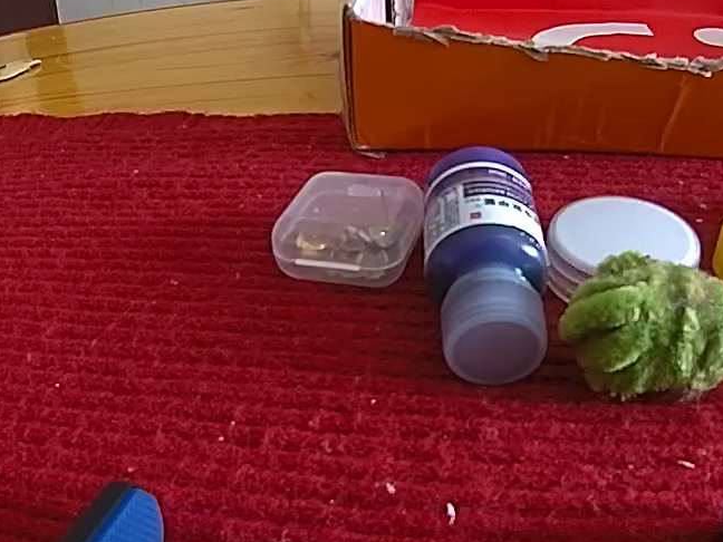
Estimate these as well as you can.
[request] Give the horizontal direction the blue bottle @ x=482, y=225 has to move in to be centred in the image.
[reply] left
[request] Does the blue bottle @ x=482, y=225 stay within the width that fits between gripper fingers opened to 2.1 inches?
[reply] yes
